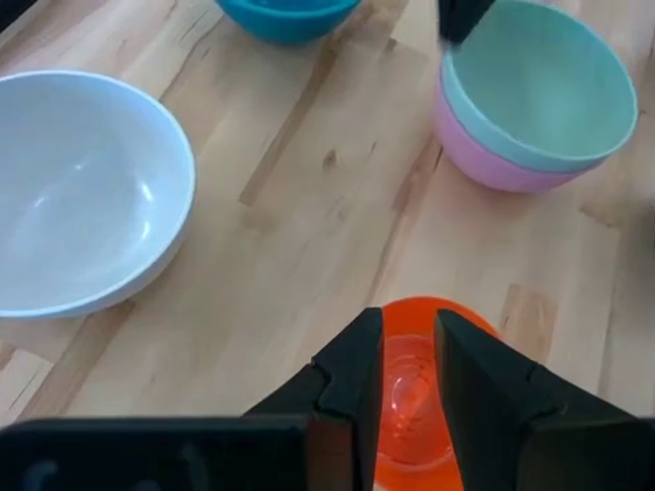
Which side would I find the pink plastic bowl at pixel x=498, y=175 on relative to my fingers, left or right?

Right

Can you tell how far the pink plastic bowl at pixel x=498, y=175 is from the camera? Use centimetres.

Approximately 32.1 cm

